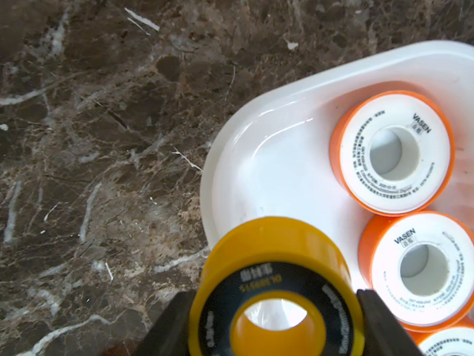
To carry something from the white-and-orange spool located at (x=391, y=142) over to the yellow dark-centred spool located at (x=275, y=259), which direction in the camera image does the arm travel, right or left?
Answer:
left
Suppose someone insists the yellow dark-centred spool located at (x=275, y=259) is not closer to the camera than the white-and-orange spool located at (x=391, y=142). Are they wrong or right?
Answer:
wrong
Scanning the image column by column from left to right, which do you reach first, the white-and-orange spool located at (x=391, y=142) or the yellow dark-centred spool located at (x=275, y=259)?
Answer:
the yellow dark-centred spool
